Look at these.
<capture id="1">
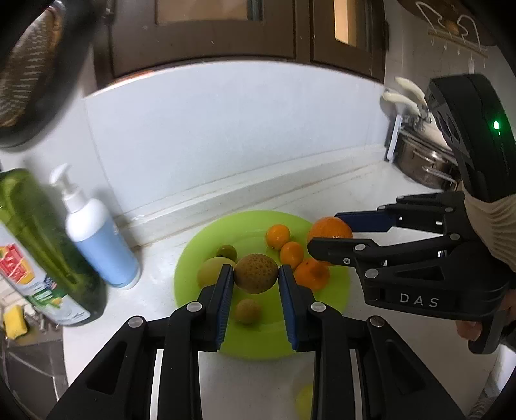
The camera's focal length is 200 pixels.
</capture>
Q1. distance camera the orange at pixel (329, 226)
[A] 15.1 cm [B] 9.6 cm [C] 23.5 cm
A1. [A]

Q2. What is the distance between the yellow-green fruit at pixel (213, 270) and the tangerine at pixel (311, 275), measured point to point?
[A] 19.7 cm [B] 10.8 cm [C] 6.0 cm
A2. [B]

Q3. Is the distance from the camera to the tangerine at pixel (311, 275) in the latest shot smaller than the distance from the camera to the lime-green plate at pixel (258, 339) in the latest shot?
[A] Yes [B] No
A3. [B]

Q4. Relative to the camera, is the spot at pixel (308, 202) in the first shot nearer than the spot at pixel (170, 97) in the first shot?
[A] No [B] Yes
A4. [A]

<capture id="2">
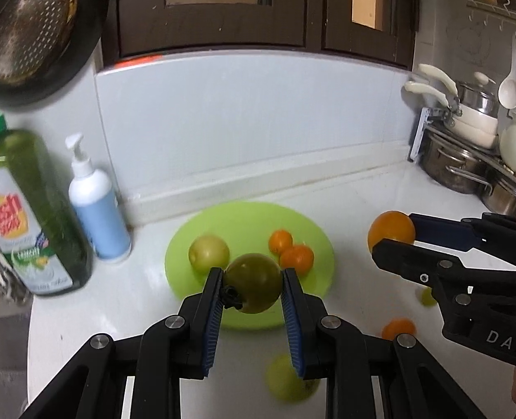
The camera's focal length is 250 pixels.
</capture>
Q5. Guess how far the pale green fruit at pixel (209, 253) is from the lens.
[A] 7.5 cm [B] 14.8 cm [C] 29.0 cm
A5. [C]

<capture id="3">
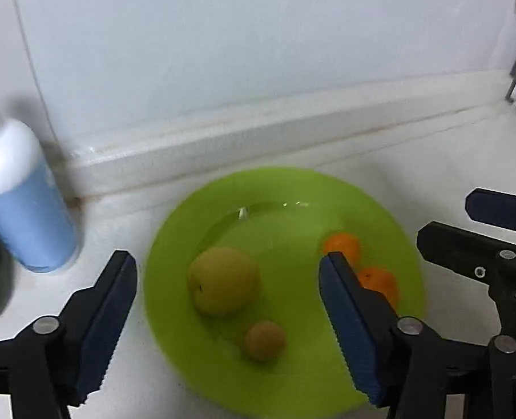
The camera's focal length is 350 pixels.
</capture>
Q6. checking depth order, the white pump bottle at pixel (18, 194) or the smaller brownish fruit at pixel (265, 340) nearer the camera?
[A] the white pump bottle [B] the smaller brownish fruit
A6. [A]

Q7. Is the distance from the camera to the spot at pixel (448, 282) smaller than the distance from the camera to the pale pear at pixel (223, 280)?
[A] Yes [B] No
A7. [B]

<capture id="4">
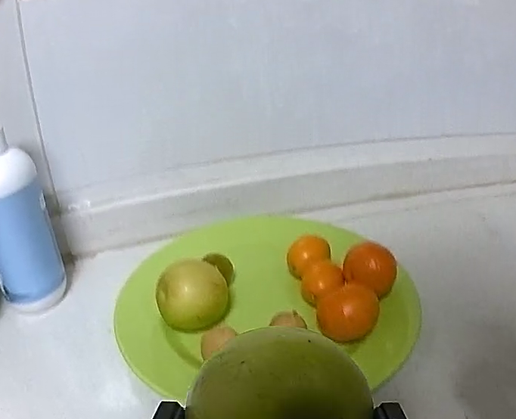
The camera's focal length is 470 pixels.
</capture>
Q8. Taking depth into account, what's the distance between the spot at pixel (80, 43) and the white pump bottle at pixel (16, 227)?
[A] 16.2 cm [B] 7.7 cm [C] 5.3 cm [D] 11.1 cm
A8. [A]

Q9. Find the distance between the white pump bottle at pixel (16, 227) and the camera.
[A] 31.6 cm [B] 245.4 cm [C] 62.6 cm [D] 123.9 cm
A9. [A]

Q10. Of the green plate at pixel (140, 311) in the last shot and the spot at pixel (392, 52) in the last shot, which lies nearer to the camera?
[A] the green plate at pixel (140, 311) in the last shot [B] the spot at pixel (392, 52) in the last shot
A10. [A]

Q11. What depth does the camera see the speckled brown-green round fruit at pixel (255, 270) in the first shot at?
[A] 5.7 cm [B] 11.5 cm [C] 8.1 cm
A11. [B]

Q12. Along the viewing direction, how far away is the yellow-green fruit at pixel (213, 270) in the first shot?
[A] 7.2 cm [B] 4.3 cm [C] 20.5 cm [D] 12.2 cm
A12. [C]

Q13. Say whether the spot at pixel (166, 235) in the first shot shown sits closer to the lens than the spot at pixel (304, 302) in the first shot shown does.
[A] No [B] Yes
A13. [A]

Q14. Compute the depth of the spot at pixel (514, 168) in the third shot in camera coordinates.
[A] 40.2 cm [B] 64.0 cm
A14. [A]

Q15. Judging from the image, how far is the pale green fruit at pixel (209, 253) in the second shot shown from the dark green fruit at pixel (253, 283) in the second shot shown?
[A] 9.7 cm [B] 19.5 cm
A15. [B]

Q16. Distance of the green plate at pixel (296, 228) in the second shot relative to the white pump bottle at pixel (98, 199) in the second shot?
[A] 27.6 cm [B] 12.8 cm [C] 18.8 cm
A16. [A]

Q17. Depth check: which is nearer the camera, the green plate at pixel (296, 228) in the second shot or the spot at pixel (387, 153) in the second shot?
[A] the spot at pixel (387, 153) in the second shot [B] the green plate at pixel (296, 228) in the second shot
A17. [B]

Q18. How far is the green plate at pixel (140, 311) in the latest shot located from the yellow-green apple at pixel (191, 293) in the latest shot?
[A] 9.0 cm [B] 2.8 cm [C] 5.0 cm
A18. [C]

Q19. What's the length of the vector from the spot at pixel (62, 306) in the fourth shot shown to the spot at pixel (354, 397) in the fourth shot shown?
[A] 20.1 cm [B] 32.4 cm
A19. [B]

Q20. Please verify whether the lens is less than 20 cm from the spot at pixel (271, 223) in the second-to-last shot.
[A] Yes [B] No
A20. [B]

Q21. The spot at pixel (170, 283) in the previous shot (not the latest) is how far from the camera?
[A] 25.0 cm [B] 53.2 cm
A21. [A]

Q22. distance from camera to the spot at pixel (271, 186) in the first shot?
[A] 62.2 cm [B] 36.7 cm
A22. [B]

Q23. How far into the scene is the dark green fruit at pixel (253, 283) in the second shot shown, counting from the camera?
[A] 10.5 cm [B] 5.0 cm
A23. [A]

